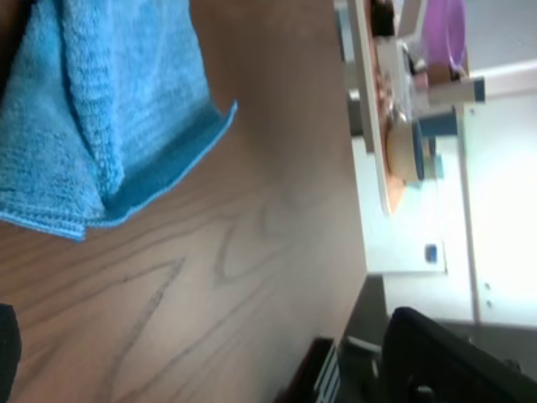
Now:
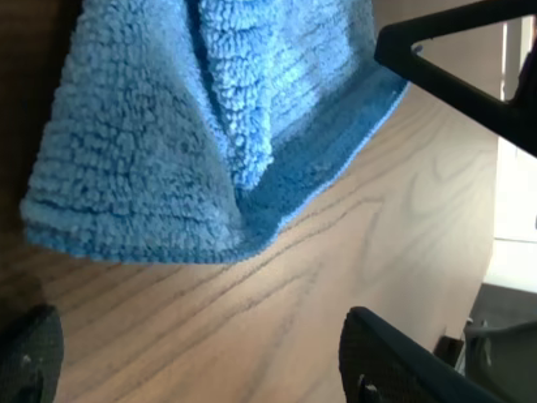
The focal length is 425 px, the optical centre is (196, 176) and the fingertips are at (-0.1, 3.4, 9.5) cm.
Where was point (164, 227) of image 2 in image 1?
[50, 200]
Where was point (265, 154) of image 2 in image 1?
[119, 171]
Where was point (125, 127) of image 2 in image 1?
[27, 148]
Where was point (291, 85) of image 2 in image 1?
[143, 132]
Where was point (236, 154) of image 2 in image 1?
[102, 172]
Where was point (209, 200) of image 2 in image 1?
[76, 189]
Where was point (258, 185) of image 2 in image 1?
[118, 192]
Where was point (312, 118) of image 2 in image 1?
[161, 153]
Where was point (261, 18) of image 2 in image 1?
[104, 94]
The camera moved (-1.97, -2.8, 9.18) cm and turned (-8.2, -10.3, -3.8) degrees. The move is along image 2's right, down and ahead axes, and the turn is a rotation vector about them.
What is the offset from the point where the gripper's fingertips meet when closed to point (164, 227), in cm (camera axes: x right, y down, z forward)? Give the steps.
In image 1: (50, 200)
Lens distortion: small
With the camera's turn undone = (50, 200) rotated by (8.2, 10.3, 3.8) degrees = (132, 132)
Disparity in y = 132 - 227 = -95 px
Pixels from centre = 132 - 176 = -44 px
Depth = (focal length * move down - pixels from centre * move ahead) / disparity = (425 * (-2.8) - (-44) * 9.18) / (-95) = (-1190 - (-403.92)) / (-95) = -786.08 / (-95) = 8.3 cm
Right of the camera = (x - centre x) * depth / focal length = (164 - 196) * 8.3 / 425 = -0.6 cm
Down from the camera = (y - centre y) * depth / focal length = (227 - 176) * 8.3 / 425 = 1.0 cm
Offset = (right, down, depth) - fingertips = (-0.6, 1.0, 8.3) - (-0.1, 3.4, 9.5) = (-0.5, -2.4, -1.2) cm
If I closed now, would that point be between the fingertips? no
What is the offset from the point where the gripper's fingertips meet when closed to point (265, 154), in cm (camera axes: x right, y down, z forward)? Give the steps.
In image 1: (119, 171)
Lens distortion: small
With the camera's turn undone = (119, 171) rotated by (8.2, 10.3, 3.8) degrees = (198, 108)
Disparity in x = 198 - 265 = -67 px
Pixels from centre = 198 - 196 = 2 px
Depth = (focal length * move right - pixels from centre * move ahead) / disparity = (425 * (-1.97) - 2 * 9.18) / (-67) = (-837.25 - 18.36) / (-67) = -855.61 / (-67) = 12.8 cm
Right of the camera = (x - centre x) * depth / focal length = (265 - 196) * 12.8 / 425 = 2.1 cm
Down from the camera = (y - centre y) * depth / focal length = (154 - 176) * 12.8 / 425 = -0.7 cm
Offset = (right, down, depth) - fingertips = (2.1, -0.7, 12.8) - (-0.1, 3.4, 9.5) = (2.2, -4.1, 3.3) cm
If I closed now, would that point be between the fingertips? no
